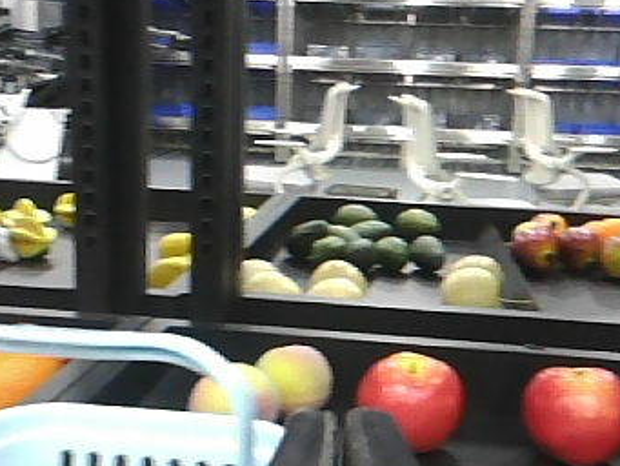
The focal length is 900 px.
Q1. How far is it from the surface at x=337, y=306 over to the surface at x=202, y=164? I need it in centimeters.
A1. They're about 22.9 cm apart.

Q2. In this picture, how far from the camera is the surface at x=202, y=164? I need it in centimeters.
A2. That's 94.8 cm.

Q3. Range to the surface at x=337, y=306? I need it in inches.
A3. 40.7 in, roughly.

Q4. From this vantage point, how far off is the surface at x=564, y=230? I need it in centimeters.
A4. It's 152.6 cm away.

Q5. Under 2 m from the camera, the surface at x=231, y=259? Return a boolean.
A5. true

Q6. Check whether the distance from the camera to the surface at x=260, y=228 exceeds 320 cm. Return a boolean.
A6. false

